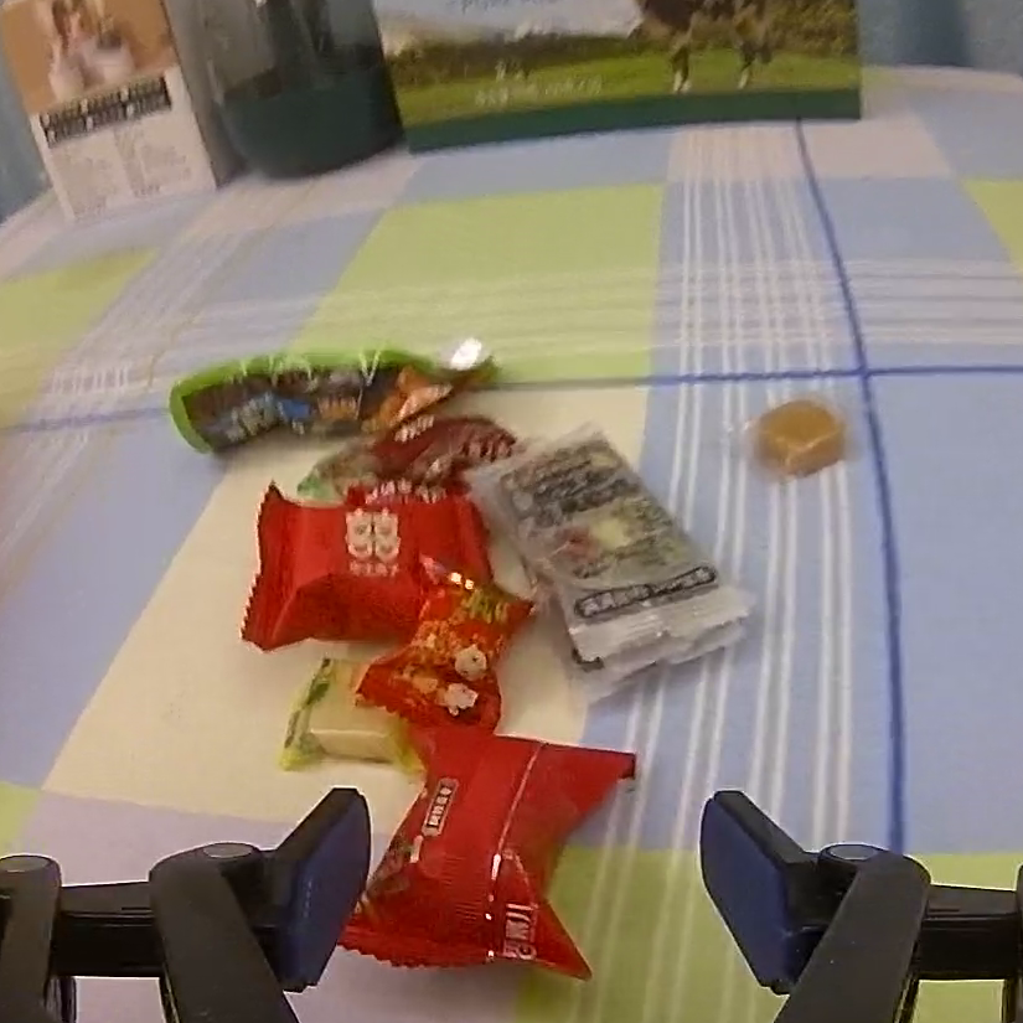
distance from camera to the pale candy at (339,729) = 21.8 centimeters
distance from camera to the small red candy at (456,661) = 21.4 centimeters
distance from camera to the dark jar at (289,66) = 49.1 centimeters
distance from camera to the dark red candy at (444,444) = 27.1 centimeters
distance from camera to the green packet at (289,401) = 30.7 centimeters
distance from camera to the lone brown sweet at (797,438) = 26.3 centimeters
